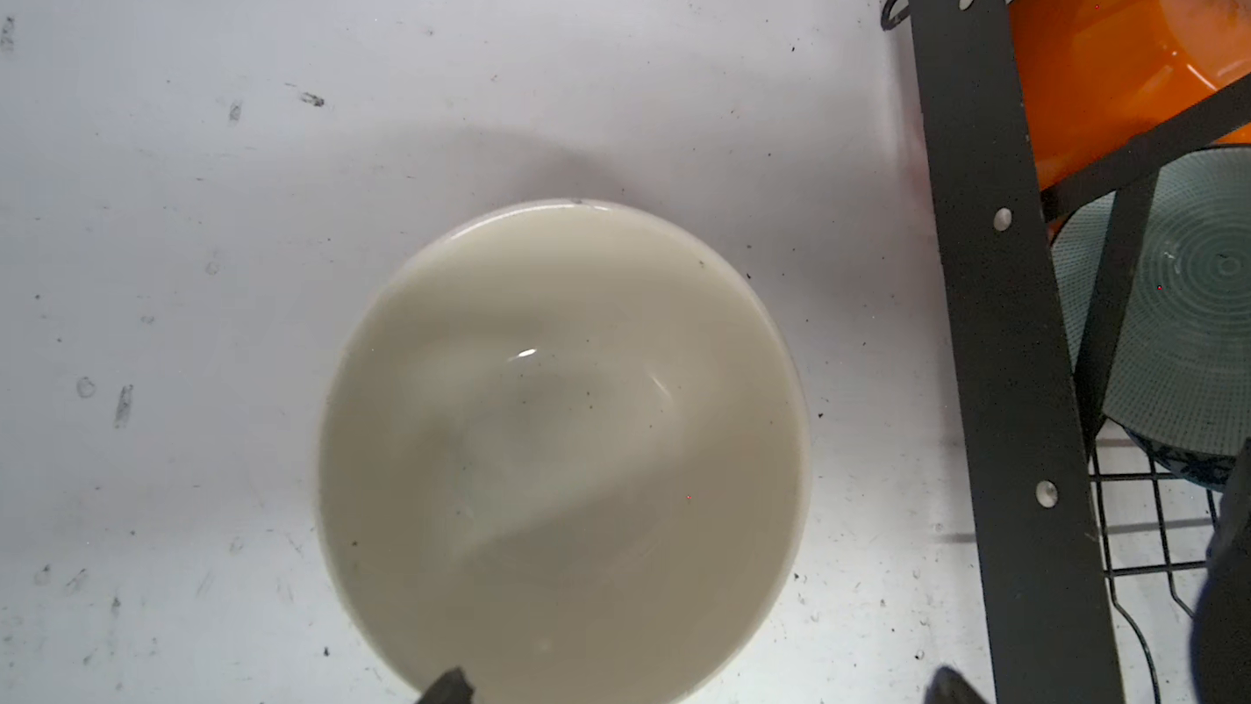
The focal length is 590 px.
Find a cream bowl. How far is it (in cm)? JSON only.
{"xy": [563, 463], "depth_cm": 19.7}
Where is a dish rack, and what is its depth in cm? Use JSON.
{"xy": [1015, 301], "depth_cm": 21.8}
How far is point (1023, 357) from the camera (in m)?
0.214
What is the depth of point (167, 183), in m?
0.190
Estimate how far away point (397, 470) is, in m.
0.148
